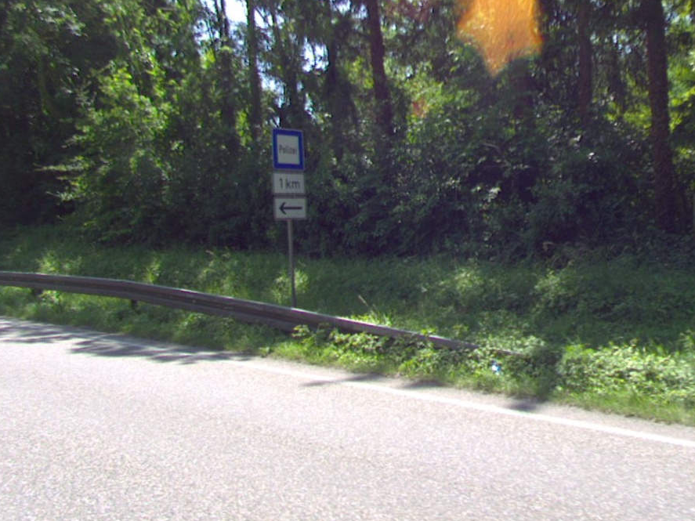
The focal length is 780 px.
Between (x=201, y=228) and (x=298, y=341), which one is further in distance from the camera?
(x=201, y=228)

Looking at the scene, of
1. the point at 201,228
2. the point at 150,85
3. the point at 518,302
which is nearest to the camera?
the point at 518,302

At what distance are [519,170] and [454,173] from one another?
158 cm

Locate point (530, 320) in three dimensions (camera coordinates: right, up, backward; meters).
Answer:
(2.53, -0.80, -10.65)

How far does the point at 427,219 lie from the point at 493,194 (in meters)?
1.38

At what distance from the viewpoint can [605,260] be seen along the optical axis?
1246 centimetres

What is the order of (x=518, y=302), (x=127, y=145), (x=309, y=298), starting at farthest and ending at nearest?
(x=127, y=145) > (x=309, y=298) > (x=518, y=302)

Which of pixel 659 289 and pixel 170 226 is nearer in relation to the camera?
pixel 659 289

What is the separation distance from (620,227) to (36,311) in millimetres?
10893

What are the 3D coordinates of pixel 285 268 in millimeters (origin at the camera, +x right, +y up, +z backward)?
(-1224, -147, -16190)

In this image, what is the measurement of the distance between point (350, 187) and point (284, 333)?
6439mm

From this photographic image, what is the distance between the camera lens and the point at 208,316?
38.5ft

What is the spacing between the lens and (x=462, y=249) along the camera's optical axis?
14.7m

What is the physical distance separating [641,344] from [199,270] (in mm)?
11585

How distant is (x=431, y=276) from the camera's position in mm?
13068

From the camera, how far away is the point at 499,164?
17.3m

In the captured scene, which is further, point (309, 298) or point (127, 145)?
point (127, 145)

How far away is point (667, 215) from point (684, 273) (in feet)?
11.2

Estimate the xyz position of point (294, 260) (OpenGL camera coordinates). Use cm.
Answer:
(-117, 1, -1784)

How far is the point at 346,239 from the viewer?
54.4ft

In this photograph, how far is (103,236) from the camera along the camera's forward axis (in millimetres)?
22038

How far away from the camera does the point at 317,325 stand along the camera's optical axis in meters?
9.97

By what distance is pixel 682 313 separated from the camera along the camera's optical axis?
30.5 ft
